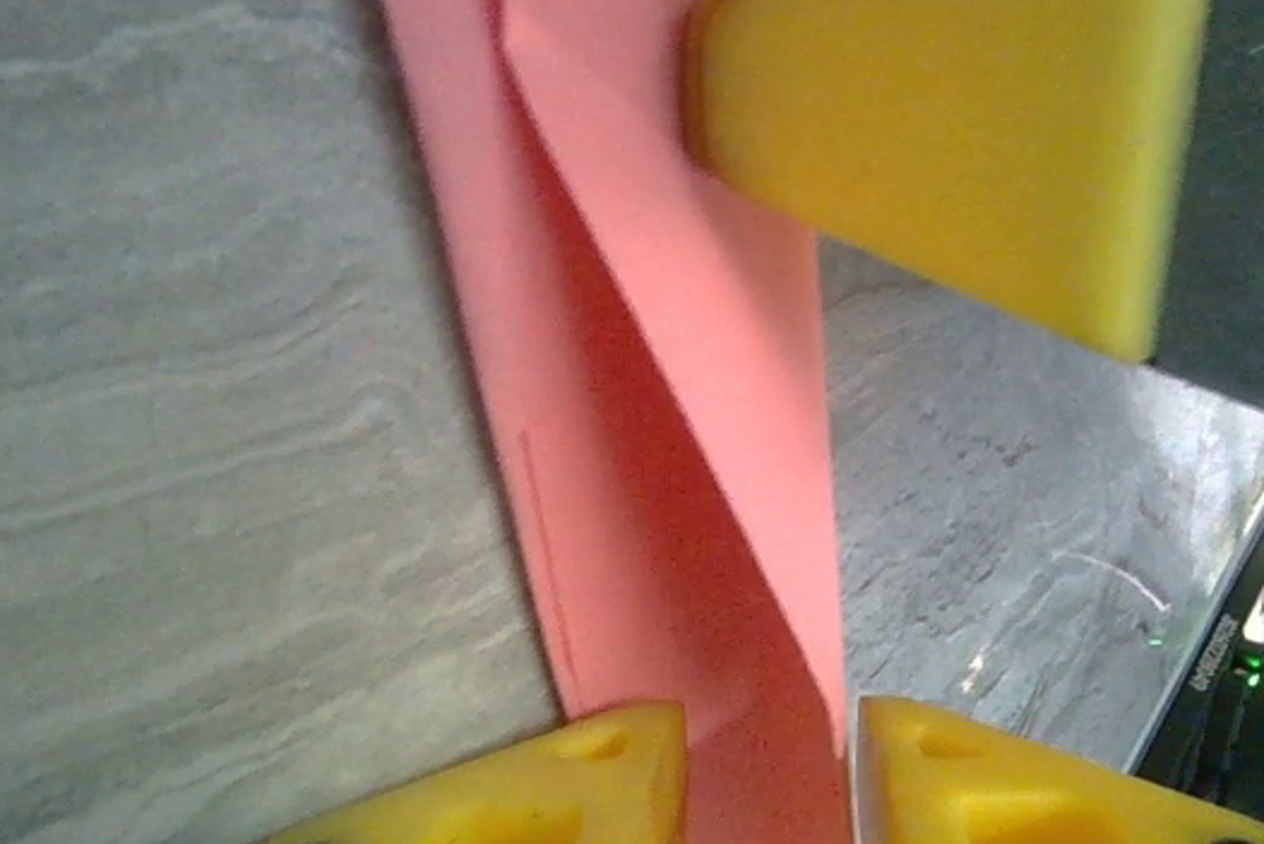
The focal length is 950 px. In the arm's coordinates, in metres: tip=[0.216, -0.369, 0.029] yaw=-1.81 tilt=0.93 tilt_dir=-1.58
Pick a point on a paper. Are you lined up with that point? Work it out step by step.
Paper: at (674, 371)
Where the gripper would land if lowered straight down: (701, 718)
Error right in the image ≈ -0.001 m
Error up in the image ≈ 0.038 m
Image right, in the arm's axes = (cos(yaw), sin(yaw)) = (cos(-1.81), sin(-1.81)) = (-0.237, -0.972)
Image up, in the arm's axes = (-sin(yaw), cos(yaw)) = (0.972, -0.237)
Move = error right * image right + error up * image up = -0.001 * (-0.237, -0.972) + 0.038 * (0.972, -0.237) = (0.037, -0.008) m
New position = tip + move = (0.216, -0.369) + (0.037, -0.008) = (0.253, -0.377) m
Distance to move = sqrt(0.037^2 + (-0.008)^2) = 0.038 m
Lined up (within 0.02 m)? 0.038 >= 0.02, so no
